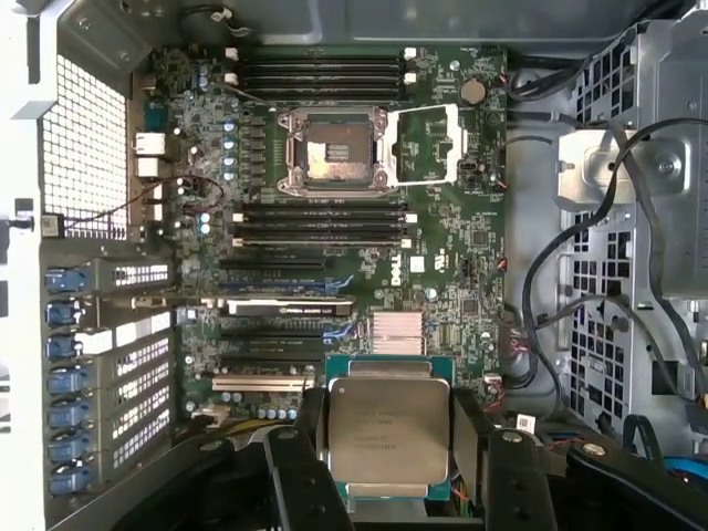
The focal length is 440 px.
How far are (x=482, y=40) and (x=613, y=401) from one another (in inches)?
11.96

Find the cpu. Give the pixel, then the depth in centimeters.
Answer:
(391, 435), 15.6 centimeters

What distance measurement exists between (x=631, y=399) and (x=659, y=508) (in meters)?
0.256

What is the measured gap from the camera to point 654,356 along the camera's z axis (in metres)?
0.298

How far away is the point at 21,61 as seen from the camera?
0.786 ft

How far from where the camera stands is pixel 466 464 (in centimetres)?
13.1

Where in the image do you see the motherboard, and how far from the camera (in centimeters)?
[444, 238], 37.6 centimeters

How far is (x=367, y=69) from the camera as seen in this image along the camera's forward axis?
0.369 metres

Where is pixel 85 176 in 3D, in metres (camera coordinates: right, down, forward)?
(-0.180, -0.063, 0.289)

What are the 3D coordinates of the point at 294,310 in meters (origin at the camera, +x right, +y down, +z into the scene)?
(-0.042, 0.028, 0.308)

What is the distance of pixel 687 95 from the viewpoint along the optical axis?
28.6 cm

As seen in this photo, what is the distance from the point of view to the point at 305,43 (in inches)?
14.55

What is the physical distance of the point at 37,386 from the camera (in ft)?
0.761

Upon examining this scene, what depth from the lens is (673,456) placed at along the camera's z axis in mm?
300

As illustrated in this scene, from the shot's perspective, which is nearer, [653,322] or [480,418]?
[480,418]

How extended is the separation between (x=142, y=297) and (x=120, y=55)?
170mm

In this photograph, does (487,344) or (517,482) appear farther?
(487,344)

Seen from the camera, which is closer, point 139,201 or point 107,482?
point 107,482

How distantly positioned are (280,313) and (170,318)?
127 mm
